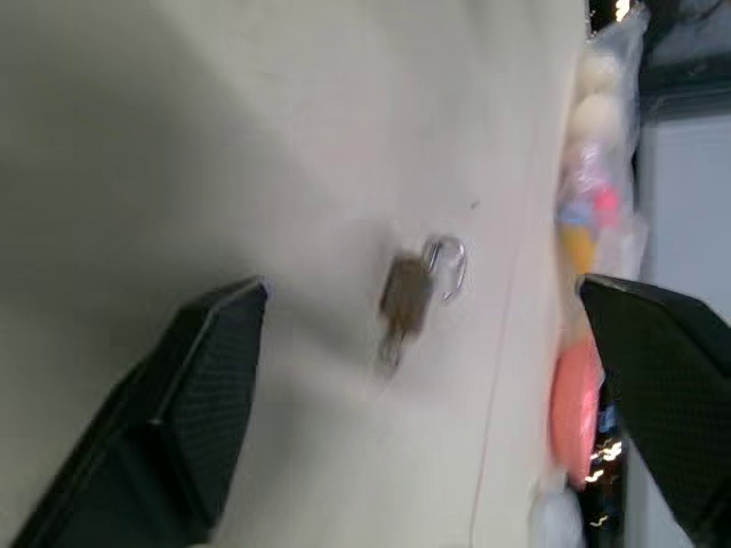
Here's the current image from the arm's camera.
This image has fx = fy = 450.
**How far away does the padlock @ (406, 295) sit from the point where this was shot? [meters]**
That's 0.149 meters.

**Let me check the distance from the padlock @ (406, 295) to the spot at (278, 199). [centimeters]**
5.9 centimeters or so.

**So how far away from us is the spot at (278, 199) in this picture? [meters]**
Looks like 0.109 meters.

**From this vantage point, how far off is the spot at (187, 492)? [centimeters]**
It's about 6.4 centimeters away.

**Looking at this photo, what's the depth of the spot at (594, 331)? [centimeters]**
The camera is 9.9 centimeters from the spot at (594, 331).

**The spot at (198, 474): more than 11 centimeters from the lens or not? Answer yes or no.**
No.

